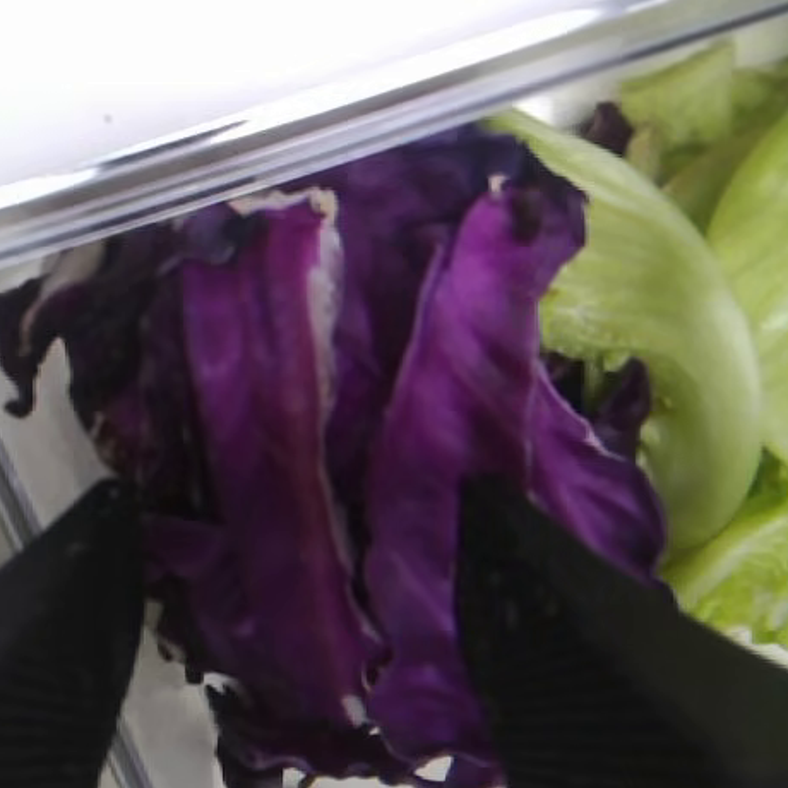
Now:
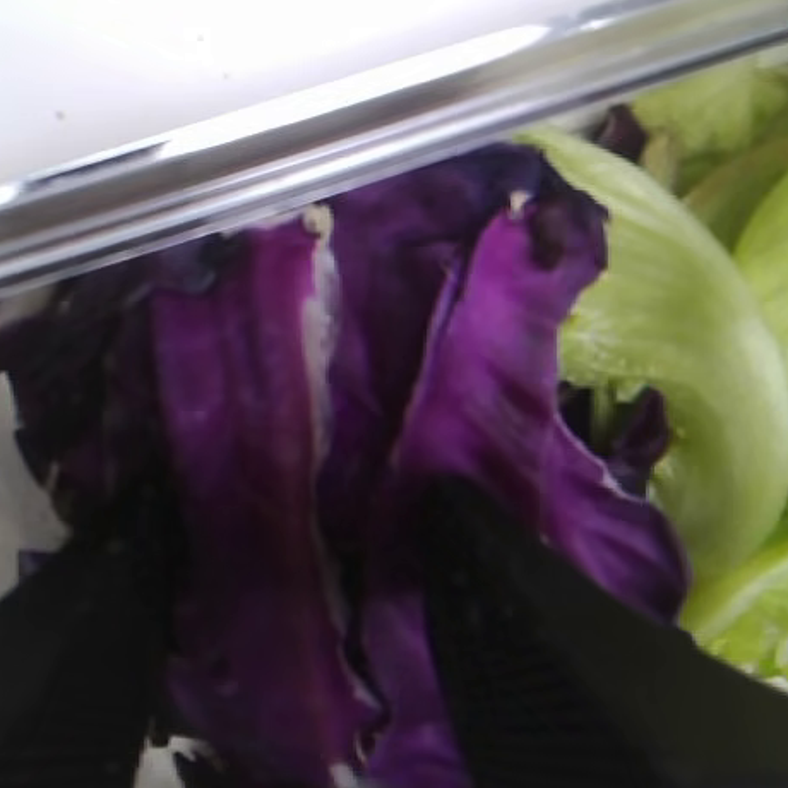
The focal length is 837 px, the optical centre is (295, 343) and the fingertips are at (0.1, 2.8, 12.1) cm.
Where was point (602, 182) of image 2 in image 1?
[582, 170]
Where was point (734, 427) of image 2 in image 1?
[708, 392]
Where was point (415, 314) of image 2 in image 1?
[411, 286]
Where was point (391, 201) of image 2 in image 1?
[391, 186]
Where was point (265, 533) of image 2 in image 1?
[278, 478]
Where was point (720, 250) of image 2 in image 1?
[692, 230]
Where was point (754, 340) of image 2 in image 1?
[723, 310]
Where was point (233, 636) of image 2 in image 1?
[253, 574]
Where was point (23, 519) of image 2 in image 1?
[74, 459]
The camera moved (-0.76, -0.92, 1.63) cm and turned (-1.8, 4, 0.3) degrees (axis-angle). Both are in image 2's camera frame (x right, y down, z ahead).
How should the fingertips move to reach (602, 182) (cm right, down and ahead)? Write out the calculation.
Same point in image 1: (582, 170)
Lens distortion: small
Without the rotation = (582, 170) rotated by (1.8, -4, -0.3) degrees = (519, 145)
Shift in x = 519 - 602 = -83 px
Pixels from centre = 519 - 295 = 224 px
Depth = (focal length * move right - pixels from centre * move ahead) / shift = (837 * (-0.76) - 224 * 1.63) / (-83) = (-636.12 - 365.12) / (-83) = -1001.24 / (-83) = 12.1 cm
Right of the camera = (x - centre x) * depth / focal length = (602 - 295) * 12.1 / 837 = 4.4 cm
Down from the camera = (y - centre y) * depth / focal length = (182 - 343) * 12.1 / 837 = -2.3 cm
From the fingertips = (right, down, depth) - fingertips = (4.4, -2.3, 12.1) - (0.1, 2.8, 12.1) = (4.3, -5.1, 0.0) cm
Between the fingers? no
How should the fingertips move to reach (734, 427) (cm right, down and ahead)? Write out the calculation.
Same point in image 1: (708, 392)
Lens distortion: small
Without the rotation = (708, 392) rotated by (1.8, -4, -0.3) degrees = (637, 363)
Shift in x = 637 - 734 = -97 px
Pixels from centre = 637 - 295 = 342 px
Depth = (focal length * move right - pixels from centre * move ahead) / shift = (837 * (-0.76) - 342 * 1.63) / (-97) = (-636.12 - 557.46) / (-97) = -1193.58 / (-97) = 12.3 cm
Right of the camera = (x - centre x) * depth / focal length = (734 - 295) * 12.3 / 837 = 6.5 cm
Down from the camera = (y - centre y) * depth / focal length = (427 - 343) * 12.3 / 837 = 1.2 cm
From the fingertips = (right, down, depth) - fingertips = (6.5, 1.2, 12.3) - (0.1, 2.8, 12.1) = (6.4, -1.6, 0.2) cm
Between the fingers? no
